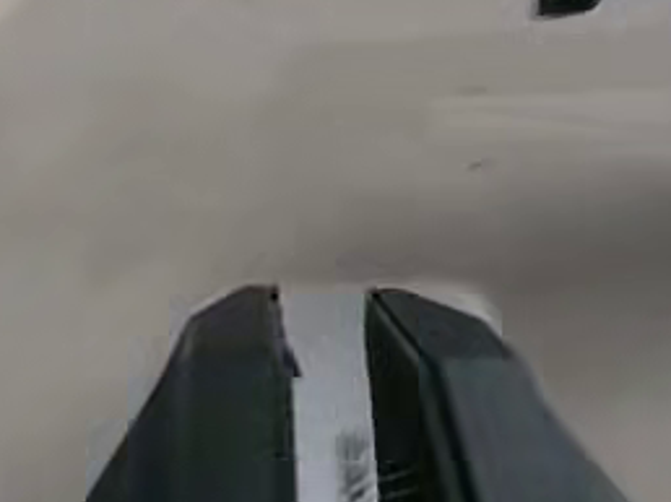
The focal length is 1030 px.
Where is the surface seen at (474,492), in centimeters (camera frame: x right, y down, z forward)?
(0.9, 1.5, 6.6)

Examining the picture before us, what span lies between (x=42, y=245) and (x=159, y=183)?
5.6 cm

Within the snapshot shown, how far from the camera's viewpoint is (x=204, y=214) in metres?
0.374

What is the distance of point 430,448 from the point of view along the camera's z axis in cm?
7.0

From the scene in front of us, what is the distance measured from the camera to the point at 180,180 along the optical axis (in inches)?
15.61

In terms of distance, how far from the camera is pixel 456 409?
7.1 centimetres

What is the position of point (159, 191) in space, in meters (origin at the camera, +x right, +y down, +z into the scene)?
(-0.068, -0.023, 0.391)

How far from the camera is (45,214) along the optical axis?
1.240 ft

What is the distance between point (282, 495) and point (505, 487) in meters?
0.014

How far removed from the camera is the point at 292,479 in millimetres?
66

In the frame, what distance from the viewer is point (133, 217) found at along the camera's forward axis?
0.373 m

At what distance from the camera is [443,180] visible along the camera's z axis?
0.393 metres

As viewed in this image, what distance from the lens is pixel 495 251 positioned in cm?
35.1

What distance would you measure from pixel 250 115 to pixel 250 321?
1.221ft

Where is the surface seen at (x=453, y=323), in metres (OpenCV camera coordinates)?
(0.009, 0.006, 0.083)
